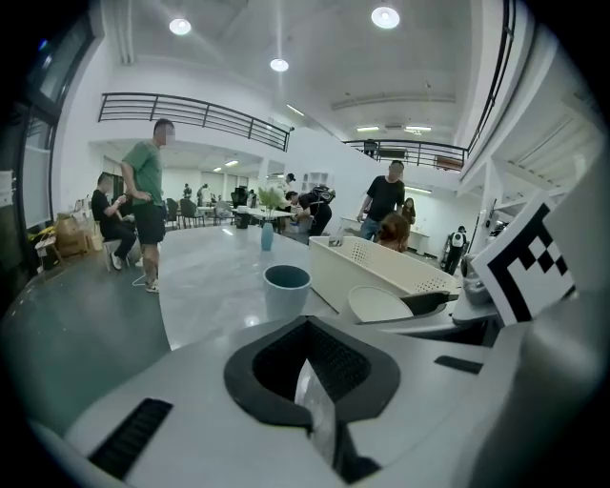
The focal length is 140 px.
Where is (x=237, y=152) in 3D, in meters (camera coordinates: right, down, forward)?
(-2.048, -2.864, 3.719)

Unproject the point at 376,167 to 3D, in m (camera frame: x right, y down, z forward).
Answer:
(1.728, -1.937, 3.051)

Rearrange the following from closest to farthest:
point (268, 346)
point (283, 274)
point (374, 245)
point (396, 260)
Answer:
point (268, 346)
point (283, 274)
point (396, 260)
point (374, 245)

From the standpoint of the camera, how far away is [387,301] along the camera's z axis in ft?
0.519

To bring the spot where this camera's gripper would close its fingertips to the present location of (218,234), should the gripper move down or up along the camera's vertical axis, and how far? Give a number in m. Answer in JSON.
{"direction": "up", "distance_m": 0.120}

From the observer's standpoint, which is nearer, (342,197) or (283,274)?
(283,274)

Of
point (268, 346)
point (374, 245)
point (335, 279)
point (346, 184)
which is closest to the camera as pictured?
point (268, 346)

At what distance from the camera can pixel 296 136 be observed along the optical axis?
4.115 meters

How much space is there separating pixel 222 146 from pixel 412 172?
5599 mm

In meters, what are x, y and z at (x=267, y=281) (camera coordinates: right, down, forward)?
(-0.055, 0.052, 0.205)

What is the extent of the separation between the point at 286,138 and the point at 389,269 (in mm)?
5564

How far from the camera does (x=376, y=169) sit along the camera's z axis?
9.998 ft

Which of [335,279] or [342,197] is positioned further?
[342,197]

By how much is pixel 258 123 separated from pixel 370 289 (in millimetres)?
5554

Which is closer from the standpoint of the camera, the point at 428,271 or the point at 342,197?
the point at 428,271

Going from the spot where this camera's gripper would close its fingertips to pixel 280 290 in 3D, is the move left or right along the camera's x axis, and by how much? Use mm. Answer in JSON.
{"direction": "left", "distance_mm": 42}

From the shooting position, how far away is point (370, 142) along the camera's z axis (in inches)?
150.42

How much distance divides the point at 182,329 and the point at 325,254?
0.343 m

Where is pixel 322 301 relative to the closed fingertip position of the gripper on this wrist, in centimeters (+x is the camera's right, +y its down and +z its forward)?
(3.8, 9.2, 25.5)

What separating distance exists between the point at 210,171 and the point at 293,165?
297.4cm

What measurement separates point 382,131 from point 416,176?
2.351 metres

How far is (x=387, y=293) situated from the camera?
16.7 centimetres

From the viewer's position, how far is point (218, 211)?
282.9cm

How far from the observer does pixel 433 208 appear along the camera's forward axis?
3.612m

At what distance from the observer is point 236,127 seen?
10.954 feet

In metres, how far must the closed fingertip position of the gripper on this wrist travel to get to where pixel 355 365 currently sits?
0.056

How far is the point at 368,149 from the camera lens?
3895 millimetres
